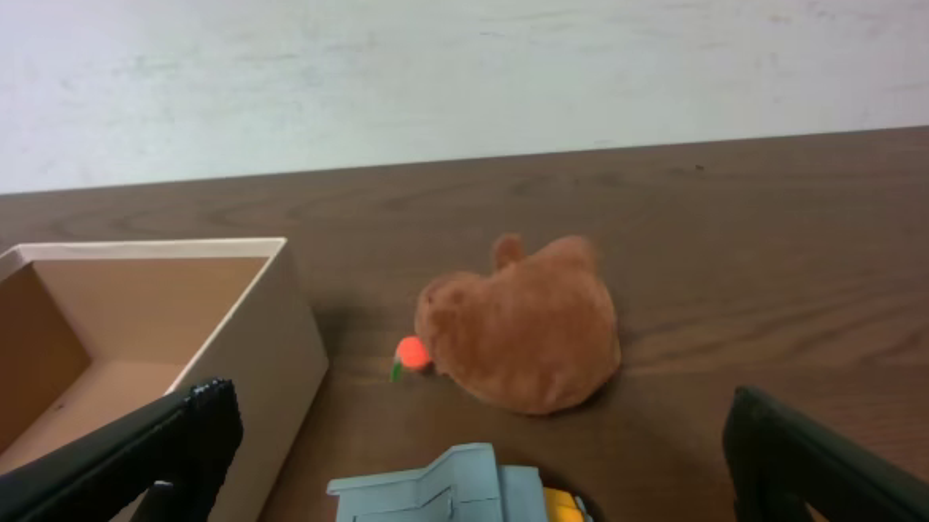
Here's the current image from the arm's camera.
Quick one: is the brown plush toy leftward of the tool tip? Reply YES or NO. NO
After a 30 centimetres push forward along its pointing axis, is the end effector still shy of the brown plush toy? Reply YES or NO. NO
